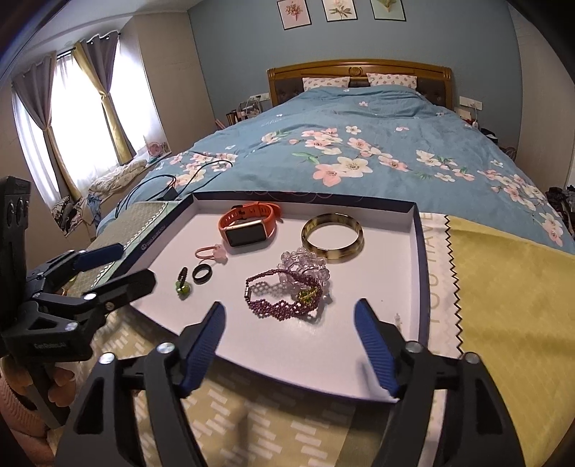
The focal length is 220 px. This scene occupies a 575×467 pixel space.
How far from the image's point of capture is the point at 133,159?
1.900m

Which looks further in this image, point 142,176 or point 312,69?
point 142,176

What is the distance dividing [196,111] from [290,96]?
3.938ft

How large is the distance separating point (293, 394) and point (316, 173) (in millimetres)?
420

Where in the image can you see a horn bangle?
[332, 237]

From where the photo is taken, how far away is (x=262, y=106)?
211.4 centimetres

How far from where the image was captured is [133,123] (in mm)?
1743

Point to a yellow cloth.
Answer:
[503,305]

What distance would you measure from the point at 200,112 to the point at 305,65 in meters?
1.398

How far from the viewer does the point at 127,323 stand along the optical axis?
17.9 centimetres

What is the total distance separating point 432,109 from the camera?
3.623 ft

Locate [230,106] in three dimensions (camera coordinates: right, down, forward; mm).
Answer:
(-714, -1752, 2250)

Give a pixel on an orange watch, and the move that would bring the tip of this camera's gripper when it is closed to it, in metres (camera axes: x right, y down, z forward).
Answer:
(247,224), offset (-0.042, -0.061, 0.091)

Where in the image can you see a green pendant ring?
(183,287)

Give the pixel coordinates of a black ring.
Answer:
[201, 272]

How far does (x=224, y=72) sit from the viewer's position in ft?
6.271

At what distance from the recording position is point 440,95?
1204 mm

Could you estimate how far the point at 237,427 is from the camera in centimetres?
10.6

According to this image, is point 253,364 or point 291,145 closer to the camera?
point 253,364

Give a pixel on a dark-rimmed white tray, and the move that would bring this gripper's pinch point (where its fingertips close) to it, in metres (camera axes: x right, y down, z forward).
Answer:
[373,287], offset (0.068, -0.005, 0.040)

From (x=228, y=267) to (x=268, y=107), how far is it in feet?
8.117

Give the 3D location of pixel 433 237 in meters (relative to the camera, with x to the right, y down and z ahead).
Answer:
(0.150, -0.012, 0.193)

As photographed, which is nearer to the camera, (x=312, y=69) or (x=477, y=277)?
(x=477, y=277)
